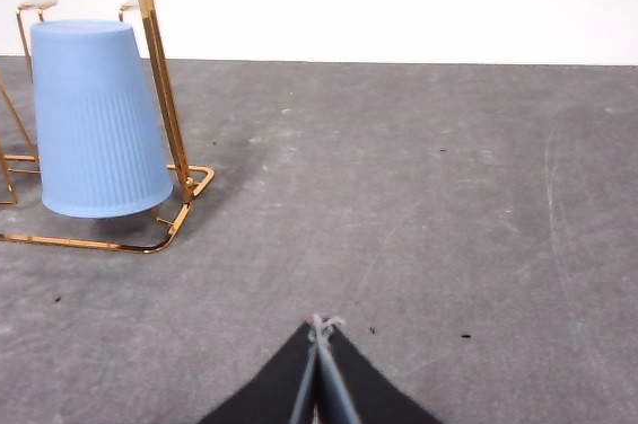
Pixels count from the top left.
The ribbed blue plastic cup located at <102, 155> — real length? 11.5 cm
